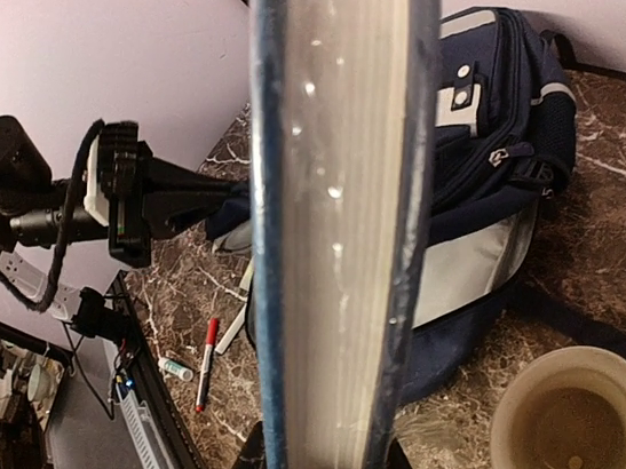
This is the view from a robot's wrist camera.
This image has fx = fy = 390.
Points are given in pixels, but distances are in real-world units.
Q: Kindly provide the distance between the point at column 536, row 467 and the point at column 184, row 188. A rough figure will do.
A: The 3D distance between the point at column 536, row 467 and the point at column 184, row 188 comes to 346 millimetres.
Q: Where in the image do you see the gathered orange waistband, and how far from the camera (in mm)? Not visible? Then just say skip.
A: skip
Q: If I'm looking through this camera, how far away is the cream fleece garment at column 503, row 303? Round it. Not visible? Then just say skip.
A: skip
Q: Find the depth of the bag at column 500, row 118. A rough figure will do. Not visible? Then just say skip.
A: The camera's distance to the bag at column 500, row 118 comes out to 320 millimetres.
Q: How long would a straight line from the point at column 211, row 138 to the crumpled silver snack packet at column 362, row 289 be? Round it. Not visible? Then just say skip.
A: skip
